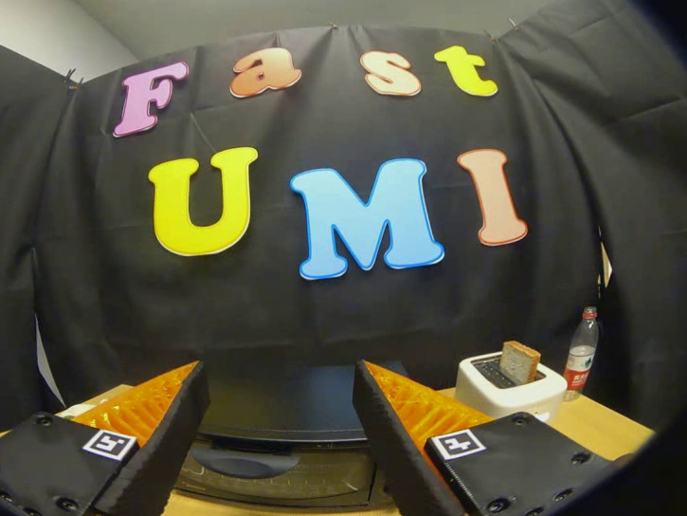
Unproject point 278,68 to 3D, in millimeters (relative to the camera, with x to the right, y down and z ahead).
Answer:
(-183, -709, 823)

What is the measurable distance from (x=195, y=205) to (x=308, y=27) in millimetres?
899

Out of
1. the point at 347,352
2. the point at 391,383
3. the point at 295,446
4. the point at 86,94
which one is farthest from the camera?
the point at 86,94

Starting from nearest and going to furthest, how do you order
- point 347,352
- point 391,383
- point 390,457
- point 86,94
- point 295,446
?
point 390,457
point 391,383
point 295,446
point 347,352
point 86,94

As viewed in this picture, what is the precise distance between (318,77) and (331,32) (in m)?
0.304

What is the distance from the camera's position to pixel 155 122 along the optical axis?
0.790 m

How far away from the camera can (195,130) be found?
781 mm

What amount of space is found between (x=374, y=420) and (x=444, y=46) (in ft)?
4.172

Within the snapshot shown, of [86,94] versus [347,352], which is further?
[86,94]

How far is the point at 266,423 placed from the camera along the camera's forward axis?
27.6 cm

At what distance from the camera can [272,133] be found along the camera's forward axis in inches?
30.74

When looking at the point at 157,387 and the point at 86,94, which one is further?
the point at 86,94

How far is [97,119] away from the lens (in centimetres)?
78.8

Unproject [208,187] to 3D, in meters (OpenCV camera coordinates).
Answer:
(-0.355, -0.218, 0.755)

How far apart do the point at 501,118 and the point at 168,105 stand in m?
1.097

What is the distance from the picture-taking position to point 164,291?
70.6cm

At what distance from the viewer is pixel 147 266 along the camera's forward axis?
0.713 meters

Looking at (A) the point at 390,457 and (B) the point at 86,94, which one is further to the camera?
(B) the point at 86,94

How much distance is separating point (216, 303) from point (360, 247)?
15.15 inches

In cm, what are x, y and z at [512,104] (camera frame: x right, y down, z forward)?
(59.8, -56.3, 80.7)

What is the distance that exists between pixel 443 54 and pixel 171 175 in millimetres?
1047

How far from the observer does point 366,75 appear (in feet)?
2.682

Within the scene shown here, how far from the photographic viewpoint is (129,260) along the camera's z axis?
0.712 m
